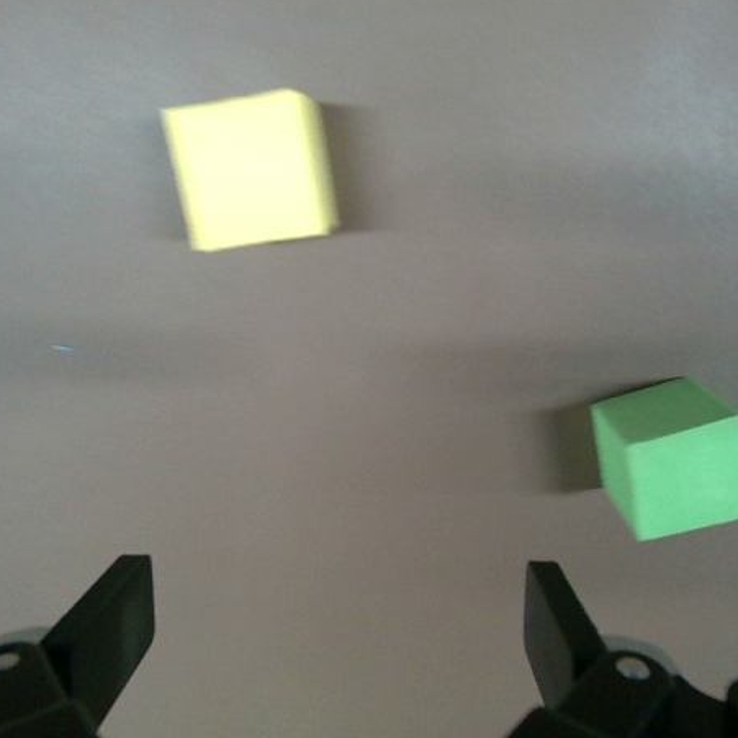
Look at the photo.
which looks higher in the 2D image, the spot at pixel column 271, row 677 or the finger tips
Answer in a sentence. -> The finger tips are higher in the 2D image.
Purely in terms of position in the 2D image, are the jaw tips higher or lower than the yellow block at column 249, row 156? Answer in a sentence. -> In the 2D image, the jaw tips appear lower than the yellow block at column 249, row 156.
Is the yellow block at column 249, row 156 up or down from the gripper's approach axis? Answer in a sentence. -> To aim directly at the yellow block at column 249, row 156, the end effector must shift, in its own frame, up.
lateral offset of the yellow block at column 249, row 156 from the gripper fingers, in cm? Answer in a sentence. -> For the fingers to line up with the yellow block at column 249, row 156, the hand should shift 4.8 cm to the left.
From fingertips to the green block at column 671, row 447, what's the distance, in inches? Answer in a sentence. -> The straight-line distance between the gripper tips and the green block at column 671, row 447 is 8.8 in.
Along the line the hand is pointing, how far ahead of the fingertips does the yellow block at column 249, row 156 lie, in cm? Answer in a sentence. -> Ignoring sideways offset, the yellow block at column 249, row 156 is ahead of the fingertips along the tool axis by 13.0 cm.
